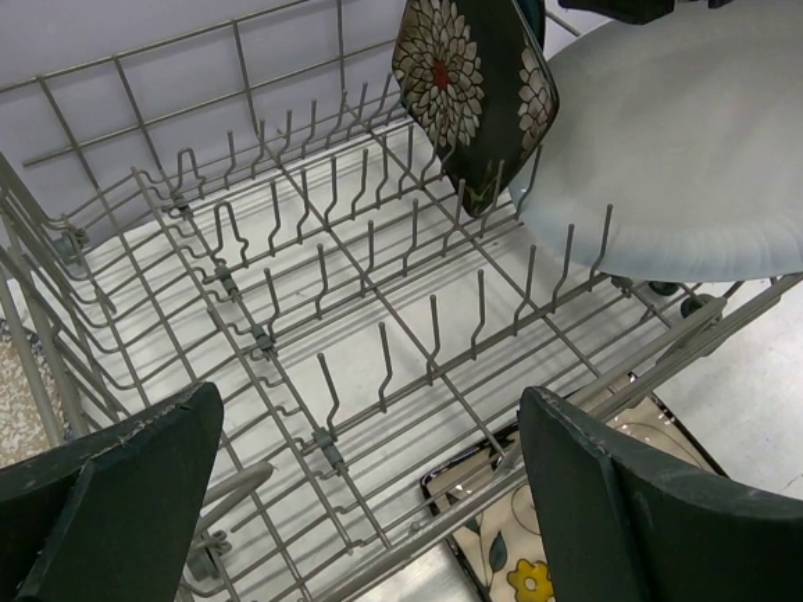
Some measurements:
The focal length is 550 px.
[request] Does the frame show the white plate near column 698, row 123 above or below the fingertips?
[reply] above
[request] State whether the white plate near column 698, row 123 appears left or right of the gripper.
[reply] right
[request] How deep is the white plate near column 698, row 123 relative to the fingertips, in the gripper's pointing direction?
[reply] roughly 28.3 cm
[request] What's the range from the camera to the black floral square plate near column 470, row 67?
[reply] roughly 46.3 cm
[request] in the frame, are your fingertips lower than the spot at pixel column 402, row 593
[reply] no
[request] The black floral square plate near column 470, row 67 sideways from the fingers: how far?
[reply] right by 7.4 cm
